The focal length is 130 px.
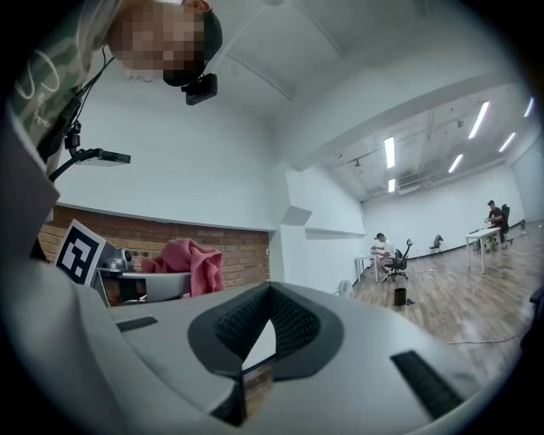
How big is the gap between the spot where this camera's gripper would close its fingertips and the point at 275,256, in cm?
110.8

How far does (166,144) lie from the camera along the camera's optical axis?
0.714 m

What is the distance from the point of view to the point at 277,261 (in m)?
1.144

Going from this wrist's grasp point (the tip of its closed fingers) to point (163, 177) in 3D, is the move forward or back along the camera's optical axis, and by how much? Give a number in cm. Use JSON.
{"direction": "forward", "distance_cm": 57.5}

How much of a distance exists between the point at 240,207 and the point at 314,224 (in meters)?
1.178

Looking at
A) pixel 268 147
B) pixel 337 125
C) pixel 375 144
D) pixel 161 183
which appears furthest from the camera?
pixel 375 144

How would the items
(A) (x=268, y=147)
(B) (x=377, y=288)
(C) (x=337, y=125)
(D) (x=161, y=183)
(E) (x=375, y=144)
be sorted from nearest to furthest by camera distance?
(D) (x=161, y=183) → (C) (x=337, y=125) → (A) (x=268, y=147) → (E) (x=375, y=144) → (B) (x=377, y=288)

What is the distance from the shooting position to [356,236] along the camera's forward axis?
386.4 cm

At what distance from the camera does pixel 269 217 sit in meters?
1.265

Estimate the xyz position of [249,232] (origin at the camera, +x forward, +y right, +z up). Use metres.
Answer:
(1.220, -0.206, -0.151)

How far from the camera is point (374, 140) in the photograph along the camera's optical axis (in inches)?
78.29

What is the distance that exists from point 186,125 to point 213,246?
107.1cm

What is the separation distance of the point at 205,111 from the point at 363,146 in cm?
291.8

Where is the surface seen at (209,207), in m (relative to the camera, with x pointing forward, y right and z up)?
(0.873, -0.443, 0.066)

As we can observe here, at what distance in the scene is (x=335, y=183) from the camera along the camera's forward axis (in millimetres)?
3147

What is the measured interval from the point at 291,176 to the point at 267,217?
0.527 metres

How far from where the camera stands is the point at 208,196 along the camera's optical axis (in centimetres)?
88.8

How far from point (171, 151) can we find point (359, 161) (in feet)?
11.498

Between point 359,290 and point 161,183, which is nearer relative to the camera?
point 161,183

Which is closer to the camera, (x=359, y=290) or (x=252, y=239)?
(x=252, y=239)

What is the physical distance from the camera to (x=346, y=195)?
368.9 centimetres

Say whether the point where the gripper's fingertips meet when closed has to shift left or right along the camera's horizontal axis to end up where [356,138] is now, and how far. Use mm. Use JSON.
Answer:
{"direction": "right", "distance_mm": 771}

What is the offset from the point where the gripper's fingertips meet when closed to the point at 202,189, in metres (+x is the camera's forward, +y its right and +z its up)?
(0.760, -0.493, 0.257)

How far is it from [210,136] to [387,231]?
5969 mm

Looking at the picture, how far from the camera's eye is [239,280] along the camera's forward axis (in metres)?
1.018

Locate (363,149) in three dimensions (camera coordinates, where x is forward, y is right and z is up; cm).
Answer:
(224.1, 201.1, 147.5)

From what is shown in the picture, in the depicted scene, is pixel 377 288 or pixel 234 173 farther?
pixel 377 288
